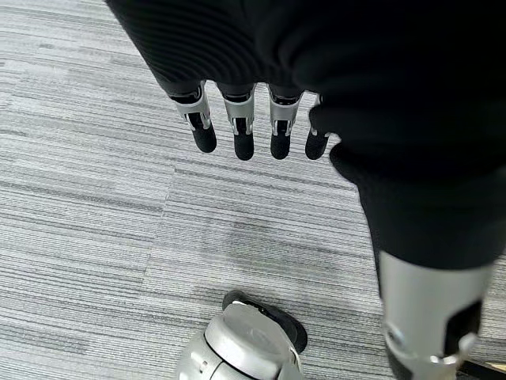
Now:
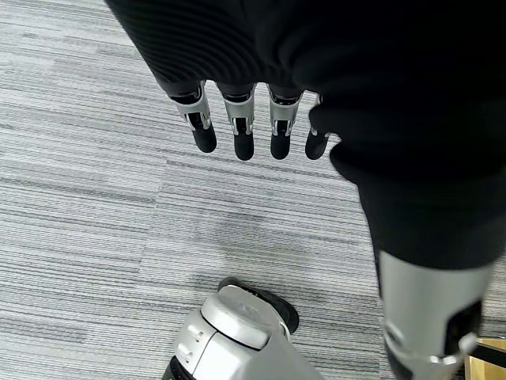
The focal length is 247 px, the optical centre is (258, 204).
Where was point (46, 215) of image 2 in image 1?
[53, 222]
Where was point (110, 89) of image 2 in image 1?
[121, 98]
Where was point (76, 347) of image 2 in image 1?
[77, 359]
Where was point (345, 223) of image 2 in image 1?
[357, 236]
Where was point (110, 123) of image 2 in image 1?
[120, 131]
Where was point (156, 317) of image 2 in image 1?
[159, 330]
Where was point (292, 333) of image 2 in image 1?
[300, 353]
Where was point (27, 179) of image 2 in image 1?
[37, 185]
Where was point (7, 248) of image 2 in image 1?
[14, 254]
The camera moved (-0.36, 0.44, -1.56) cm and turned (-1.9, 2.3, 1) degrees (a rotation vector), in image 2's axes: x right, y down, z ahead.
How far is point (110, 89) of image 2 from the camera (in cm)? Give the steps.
Match in image 1: (121, 98)
Lens distortion: small
Corrected for the turn = (121, 98) rotated by (1.9, -2.3, -1) degrees = (104, 88)
Disparity in x = 104 − 110 = -6 px, too small to triangulate
Depth by eye ≈ 59.2 cm
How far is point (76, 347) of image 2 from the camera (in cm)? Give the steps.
Match in image 1: (77, 359)
Lens distortion: small
Corrected for the turn = (77, 359) rotated by (1.9, -2.3, -1) degrees = (68, 356)
Disparity in y = 356 − 347 = 9 px, too small to triangulate
Depth by eye ≈ 46.3 cm
